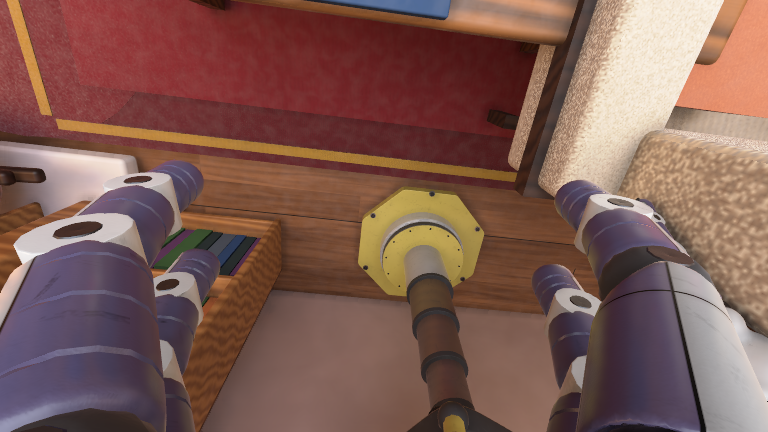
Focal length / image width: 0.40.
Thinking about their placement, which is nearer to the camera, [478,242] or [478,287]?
[478,242]

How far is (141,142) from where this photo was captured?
129.0 centimetres

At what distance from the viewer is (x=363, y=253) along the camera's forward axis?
1.489 metres

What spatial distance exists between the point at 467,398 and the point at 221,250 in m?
1.061

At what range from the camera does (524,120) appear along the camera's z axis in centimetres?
70.4

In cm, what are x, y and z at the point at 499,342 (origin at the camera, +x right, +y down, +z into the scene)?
(53.7, 58.8, 148.0)

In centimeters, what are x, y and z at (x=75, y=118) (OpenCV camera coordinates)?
(-120.9, -38.2, 124.7)

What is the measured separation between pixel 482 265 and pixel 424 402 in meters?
0.691

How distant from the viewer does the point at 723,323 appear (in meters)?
0.075

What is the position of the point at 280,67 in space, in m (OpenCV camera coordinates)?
(-0.382, -0.548, 1.173)

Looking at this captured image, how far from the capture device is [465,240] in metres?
1.465

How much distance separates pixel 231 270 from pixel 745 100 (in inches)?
56.88

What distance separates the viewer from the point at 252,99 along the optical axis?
3.995 ft

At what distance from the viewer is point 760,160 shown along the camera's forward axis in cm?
35.5

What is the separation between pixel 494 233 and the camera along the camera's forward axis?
150.3 cm

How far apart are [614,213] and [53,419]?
0.178m

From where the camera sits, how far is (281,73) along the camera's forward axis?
118.1 cm

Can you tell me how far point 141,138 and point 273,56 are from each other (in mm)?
642

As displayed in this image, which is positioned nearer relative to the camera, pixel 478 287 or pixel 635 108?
pixel 635 108

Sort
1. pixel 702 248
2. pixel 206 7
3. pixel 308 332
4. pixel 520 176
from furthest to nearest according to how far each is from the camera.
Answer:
pixel 308 332 > pixel 206 7 > pixel 520 176 > pixel 702 248

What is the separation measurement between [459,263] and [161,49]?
55.42 inches

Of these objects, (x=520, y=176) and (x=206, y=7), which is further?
(x=206, y=7)

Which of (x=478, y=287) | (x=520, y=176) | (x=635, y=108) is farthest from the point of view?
(x=478, y=287)
